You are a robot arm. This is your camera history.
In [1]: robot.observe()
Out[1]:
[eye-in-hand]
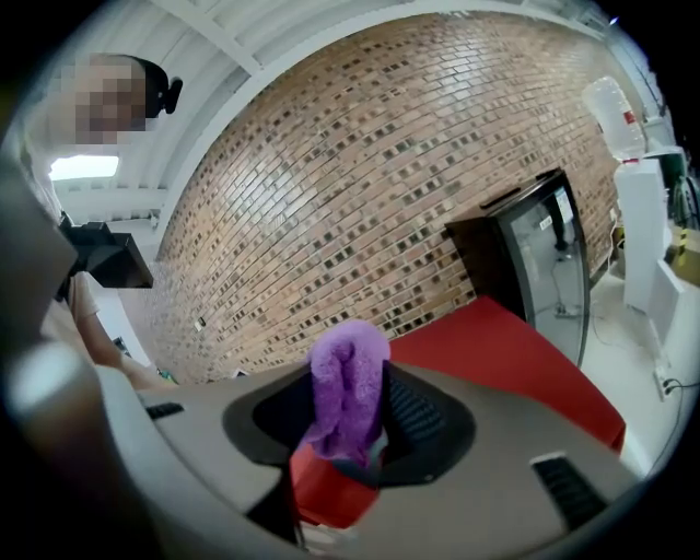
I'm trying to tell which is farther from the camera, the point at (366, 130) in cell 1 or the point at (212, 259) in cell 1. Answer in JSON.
{"answer": "point at (212, 259) in cell 1"}
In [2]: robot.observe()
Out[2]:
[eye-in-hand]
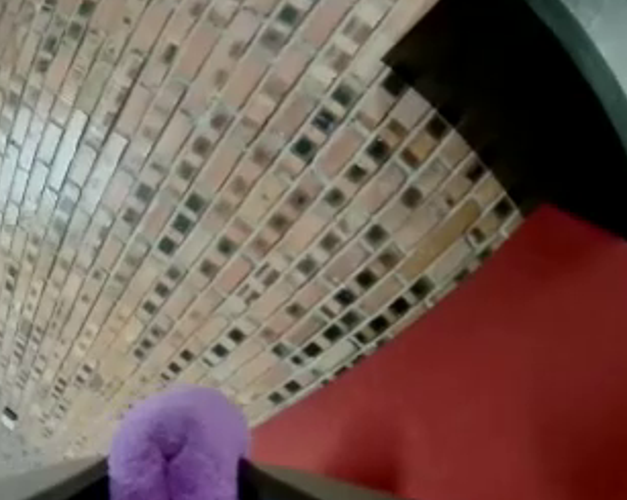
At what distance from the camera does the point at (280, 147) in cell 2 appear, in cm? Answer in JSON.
{"answer_cm": 67.4}
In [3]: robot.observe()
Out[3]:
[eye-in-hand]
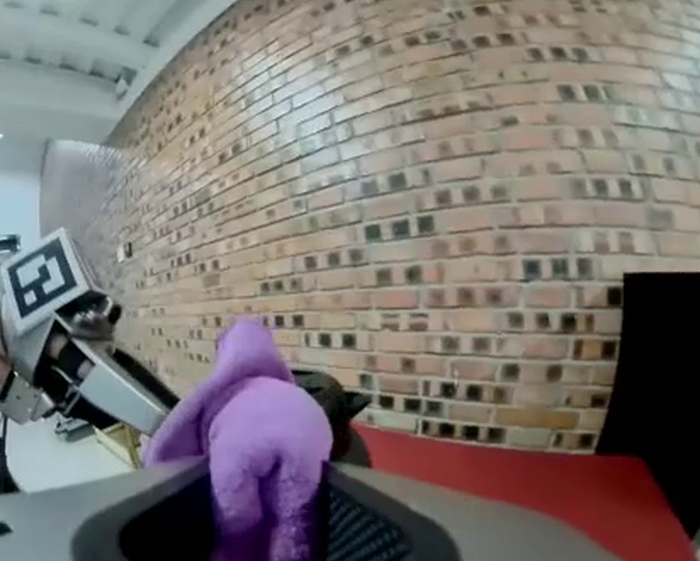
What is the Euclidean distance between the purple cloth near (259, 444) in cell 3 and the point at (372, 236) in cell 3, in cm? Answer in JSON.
{"answer_cm": 68.4}
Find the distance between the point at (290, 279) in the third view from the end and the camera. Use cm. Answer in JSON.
{"answer_cm": 97.7}
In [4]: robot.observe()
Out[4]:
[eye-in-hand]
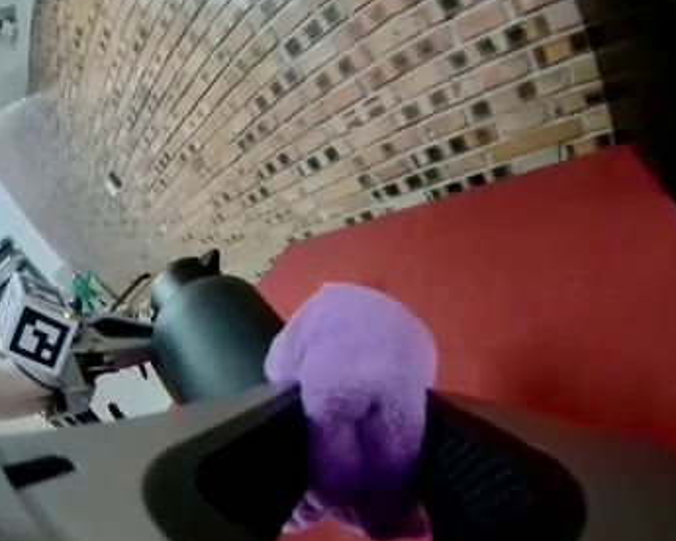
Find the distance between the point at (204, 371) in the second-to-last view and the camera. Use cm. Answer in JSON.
{"answer_cm": 100.9}
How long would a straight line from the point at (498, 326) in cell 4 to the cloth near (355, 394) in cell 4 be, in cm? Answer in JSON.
{"answer_cm": 24.6}
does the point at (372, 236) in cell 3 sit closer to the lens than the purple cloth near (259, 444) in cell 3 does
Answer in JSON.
{"answer": false}
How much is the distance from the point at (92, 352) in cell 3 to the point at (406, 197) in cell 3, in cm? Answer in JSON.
{"answer_cm": 71.4}
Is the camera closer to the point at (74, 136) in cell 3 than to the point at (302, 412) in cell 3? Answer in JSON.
{"answer": false}
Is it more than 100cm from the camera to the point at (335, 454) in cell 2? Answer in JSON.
{"answer": false}
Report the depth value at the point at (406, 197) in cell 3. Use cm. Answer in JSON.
{"answer_cm": 69.4}
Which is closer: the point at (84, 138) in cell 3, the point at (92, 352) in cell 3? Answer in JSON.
{"answer": "point at (92, 352) in cell 3"}
